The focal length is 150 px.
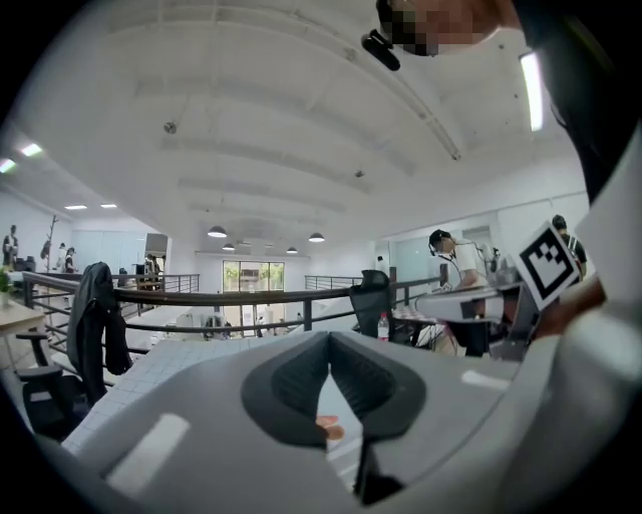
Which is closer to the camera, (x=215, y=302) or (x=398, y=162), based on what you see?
(x=215, y=302)

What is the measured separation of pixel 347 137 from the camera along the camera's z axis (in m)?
2.27

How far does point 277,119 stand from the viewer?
5.994ft

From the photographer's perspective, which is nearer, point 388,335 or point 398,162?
point 388,335

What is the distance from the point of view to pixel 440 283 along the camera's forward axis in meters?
2.48

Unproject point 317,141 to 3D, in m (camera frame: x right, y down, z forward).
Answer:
(-0.117, -2.109, 2.354)

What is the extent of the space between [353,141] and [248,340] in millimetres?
3214

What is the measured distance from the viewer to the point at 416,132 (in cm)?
194.1

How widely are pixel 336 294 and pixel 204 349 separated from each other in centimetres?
96.4

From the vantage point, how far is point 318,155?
270.9 centimetres

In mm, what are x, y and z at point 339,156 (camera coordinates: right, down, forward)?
(319, -2067, 2754)

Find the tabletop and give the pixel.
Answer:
(171,367)

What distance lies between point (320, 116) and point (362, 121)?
685mm

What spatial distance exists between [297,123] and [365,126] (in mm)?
1127

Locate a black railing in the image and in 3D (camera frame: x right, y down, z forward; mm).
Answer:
(202, 298), at (-741, 254, 761)

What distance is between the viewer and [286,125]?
1.97 metres

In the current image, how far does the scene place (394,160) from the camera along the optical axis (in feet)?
9.10

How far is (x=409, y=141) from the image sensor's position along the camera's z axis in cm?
218.8
